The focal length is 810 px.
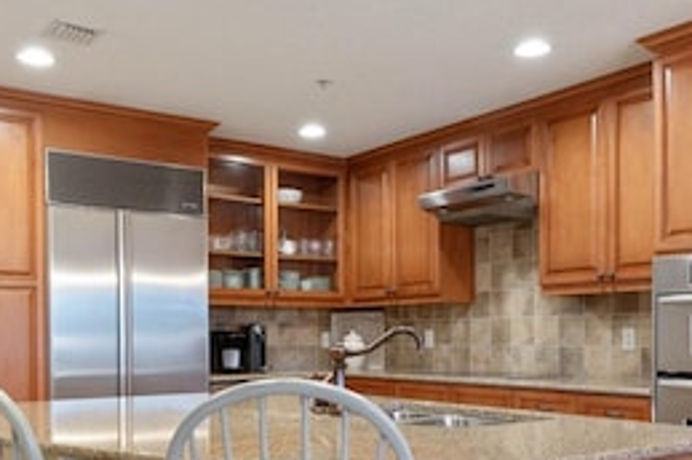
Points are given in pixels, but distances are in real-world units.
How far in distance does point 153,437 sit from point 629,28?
8.57 ft

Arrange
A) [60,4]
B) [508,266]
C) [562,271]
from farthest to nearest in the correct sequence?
1. [508,266]
2. [562,271]
3. [60,4]

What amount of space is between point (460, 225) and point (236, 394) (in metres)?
3.87

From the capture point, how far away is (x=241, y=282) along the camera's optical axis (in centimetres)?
522

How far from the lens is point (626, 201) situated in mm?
3902

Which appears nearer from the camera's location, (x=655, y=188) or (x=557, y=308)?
(x=655, y=188)

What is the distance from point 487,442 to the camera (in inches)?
65.9

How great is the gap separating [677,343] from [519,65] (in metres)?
1.47

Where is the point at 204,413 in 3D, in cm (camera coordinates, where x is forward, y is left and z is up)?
(129, 23, -30)

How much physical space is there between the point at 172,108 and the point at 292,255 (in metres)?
1.38

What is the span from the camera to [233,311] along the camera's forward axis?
550 cm

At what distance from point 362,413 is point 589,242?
3027 millimetres

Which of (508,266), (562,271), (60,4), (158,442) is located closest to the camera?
(158,442)

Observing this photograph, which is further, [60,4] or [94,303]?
[94,303]

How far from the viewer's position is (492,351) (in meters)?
4.88

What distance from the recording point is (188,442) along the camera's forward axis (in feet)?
4.61

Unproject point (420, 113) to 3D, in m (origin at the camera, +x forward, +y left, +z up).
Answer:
(4.72, -0.41, 0.62)

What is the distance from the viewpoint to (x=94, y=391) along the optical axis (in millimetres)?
4098

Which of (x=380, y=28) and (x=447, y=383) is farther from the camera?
(x=447, y=383)

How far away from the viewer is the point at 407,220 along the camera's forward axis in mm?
5198

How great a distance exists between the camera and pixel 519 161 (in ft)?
14.8

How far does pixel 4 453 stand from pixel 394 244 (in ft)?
12.0

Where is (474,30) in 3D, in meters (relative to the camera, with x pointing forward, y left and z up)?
(3.49, -0.51, 0.78)
